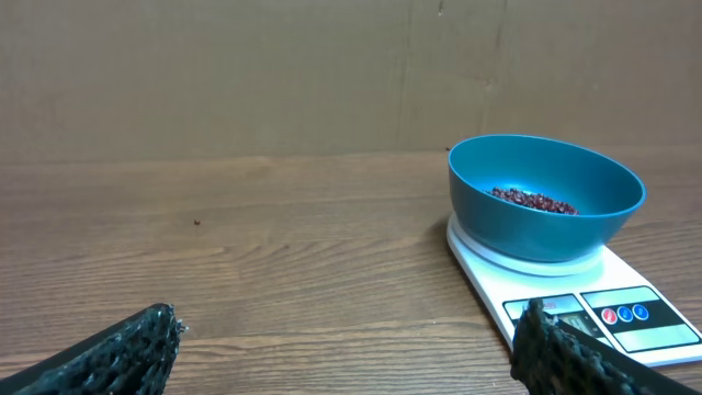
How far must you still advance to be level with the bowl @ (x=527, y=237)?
Looks like 0.175 m.
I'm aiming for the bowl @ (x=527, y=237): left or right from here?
right
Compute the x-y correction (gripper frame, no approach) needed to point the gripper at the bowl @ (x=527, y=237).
Move the gripper 0.142 m to the right and 0.083 m down.
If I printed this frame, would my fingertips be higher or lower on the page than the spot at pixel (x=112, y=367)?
In the frame, the fingertips appear higher than the spot at pixel (x=112, y=367).
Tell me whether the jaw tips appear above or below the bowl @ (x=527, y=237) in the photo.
The jaw tips appear below the bowl @ (x=527, y=237) in the photo.
